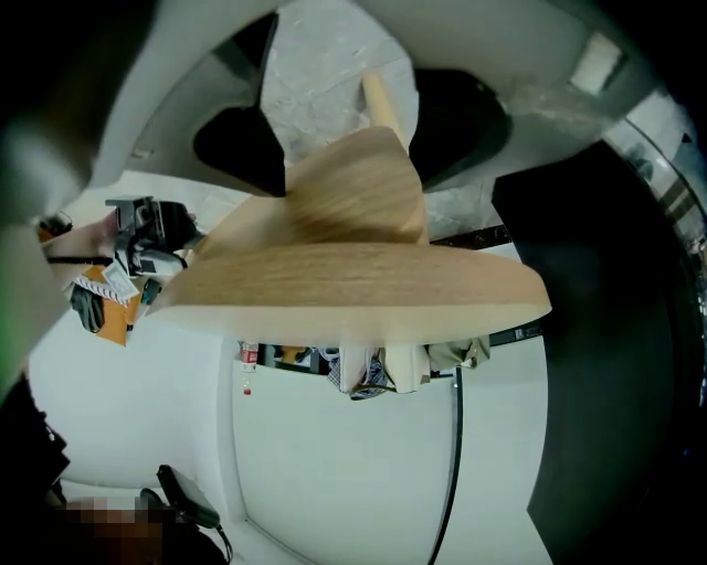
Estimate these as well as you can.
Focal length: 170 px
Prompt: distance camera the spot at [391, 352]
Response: about 62.8 centimeters

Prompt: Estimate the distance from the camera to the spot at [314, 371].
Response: about 101.8 centimeters

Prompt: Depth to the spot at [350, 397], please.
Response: about 61.8 centimeters

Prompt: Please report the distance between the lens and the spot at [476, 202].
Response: about 49.7 centimeters

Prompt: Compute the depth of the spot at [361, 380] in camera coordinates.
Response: about 64.3 centimeters

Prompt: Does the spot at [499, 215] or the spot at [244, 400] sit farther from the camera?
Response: the spot at [244, 400]

